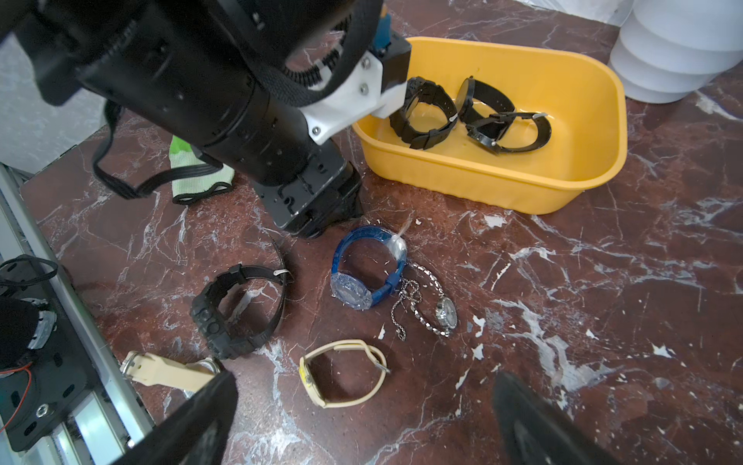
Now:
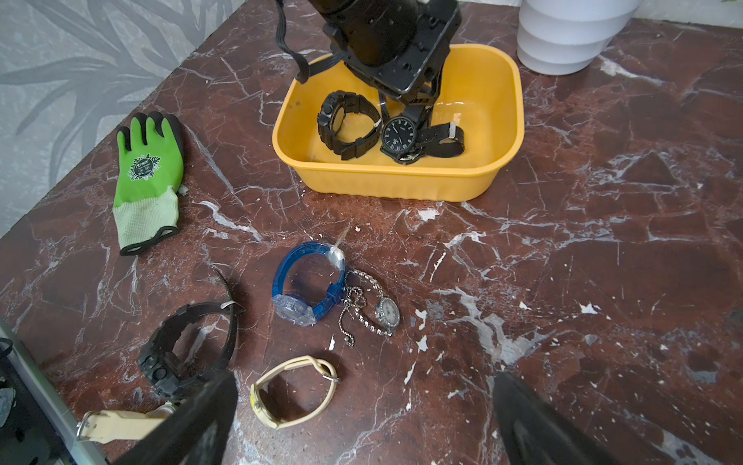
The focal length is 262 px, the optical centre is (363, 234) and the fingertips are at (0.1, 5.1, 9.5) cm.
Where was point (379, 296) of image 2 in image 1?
[437, 295]
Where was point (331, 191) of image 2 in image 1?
[396, 178]
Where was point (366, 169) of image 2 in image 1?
[446, 161]
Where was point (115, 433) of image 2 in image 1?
[158, 377]
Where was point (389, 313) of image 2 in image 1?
[448, 314]
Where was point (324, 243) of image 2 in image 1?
[386, 230]
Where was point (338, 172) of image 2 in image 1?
[413, 159]
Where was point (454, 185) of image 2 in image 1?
[537, 195]
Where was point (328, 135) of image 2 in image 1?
[402, 121]
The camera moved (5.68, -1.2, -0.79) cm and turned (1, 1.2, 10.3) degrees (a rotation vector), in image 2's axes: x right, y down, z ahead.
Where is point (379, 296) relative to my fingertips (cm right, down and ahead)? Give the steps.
Same point in image 1: (437, 295)
Lens distortion: small
Without the rotation = (437, 295) rotated by (-1, -1.2, -10.3) degrees = (441, 286)
Shift in x = 441 − 379 = 62 px
Pixels from centre = 441 − 363 = 78 px
Depth = (focal length × move right − pixels from centre × move ahead) / shift = (262 × 5.68 − 78 × (-0.79)) / 62 = (1488.16 − (-61.62)) / 62 = 1549.78 / 62 = 25.0 cm
Right of the camera ≈ 1.5 cm
Down from the camera ≈ 5.6 cm
Offset = (right, down, depth) − fingertips = (1.5, 5.6, 25.0) − (0.1, 5.1, 9.5) = (1.4, 0.5, 15.5) cm
Between the fingers? no
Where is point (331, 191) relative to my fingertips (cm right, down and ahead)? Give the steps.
Same point in image 1: (396, 178)
Lens distortion: small
Without the rotation = (396, 178) rotated by (-1, -1.2, -10.3) degrees = (380, 178)
Shift in x = 380 − 331 = 49 px
Pixels from centre = 380 − 363 = 17 px
Depth = (focal length × move right − pixels from centre × move ahead) / shift = (262 × 5.68 − 17 × (-0.79)) / 49 = (1488.16 − (-13.43)) / 49 = 1501.59 / 49 = 30.6 cm
Right of the camera ≈ -3.6 cm
Down from the camera ≈ -4.7 cm
Offset = (right, down, depth) − fingertips = (-3.6, -4.7, 30.6) − (0.1, 5.1, 9.5) = (-3.7, -9.8, 21.1) cm
Between the fingers? no
